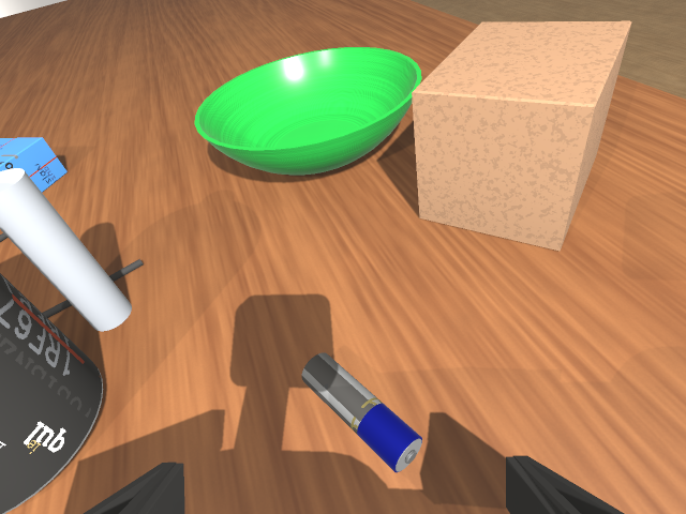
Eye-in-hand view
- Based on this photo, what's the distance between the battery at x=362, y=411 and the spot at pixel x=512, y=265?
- roughly 10.5cm
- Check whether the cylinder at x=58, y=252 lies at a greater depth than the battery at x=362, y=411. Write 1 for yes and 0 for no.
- 1
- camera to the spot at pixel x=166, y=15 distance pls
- The depth is 76.1cm.
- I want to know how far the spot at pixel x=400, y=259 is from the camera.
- It's 21.8cm away.
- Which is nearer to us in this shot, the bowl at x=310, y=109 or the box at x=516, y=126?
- The box, it seems.
